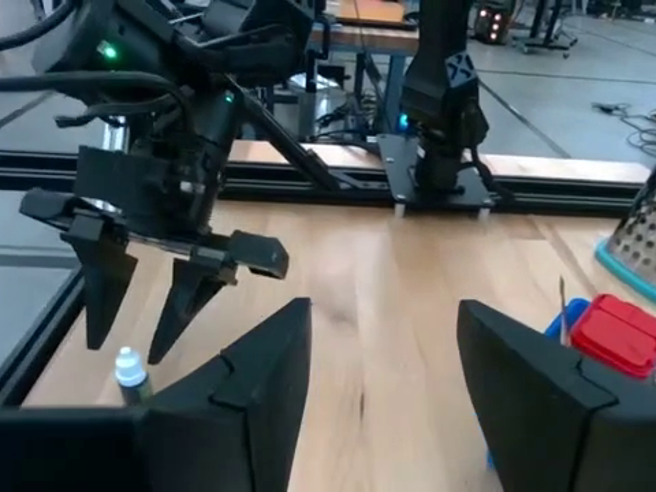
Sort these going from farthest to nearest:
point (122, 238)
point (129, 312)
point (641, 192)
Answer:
point (641, 192) > point (129, 312) > point (122, 238)

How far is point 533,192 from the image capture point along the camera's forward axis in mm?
588

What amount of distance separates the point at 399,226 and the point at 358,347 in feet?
0.653

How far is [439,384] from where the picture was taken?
0.338m

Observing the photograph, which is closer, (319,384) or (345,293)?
(319,384)

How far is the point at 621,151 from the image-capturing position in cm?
305.2

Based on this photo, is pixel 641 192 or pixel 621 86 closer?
pixel 641 192

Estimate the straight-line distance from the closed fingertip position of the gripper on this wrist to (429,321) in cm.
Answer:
30.0

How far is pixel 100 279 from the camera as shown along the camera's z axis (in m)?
0.310

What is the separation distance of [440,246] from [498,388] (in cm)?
42.3

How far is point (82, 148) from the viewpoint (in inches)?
11.03

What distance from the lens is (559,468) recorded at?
0.063 metres

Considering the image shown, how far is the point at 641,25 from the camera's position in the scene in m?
5.419

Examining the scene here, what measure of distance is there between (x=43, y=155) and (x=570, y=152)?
10.484ft

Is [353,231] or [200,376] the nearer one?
[200,376]

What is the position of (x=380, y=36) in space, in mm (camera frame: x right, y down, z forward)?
(192, -761, 1590)

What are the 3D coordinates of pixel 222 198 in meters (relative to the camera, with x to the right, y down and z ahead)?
(-0.129, -0.058, 0.548)

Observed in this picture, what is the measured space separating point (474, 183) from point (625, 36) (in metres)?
6.647

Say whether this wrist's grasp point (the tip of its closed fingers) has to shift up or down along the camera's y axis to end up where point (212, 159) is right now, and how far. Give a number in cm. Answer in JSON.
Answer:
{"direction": "up", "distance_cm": 7.9}

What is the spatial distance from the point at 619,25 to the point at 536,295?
697.2cm

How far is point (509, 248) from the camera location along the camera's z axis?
19.61 inches

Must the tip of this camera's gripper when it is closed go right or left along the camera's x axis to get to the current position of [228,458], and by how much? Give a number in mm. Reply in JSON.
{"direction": "left", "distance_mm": 27}

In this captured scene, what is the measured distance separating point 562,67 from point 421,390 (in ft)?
18.207

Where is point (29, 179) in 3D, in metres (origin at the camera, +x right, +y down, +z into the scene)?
(-0.356, -0.079, 0.543)

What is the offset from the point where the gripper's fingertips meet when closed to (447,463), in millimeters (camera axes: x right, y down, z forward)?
(63, 125, 177)

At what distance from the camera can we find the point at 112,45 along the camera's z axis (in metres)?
0.269

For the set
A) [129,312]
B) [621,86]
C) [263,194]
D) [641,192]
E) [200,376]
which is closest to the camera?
[200,376]
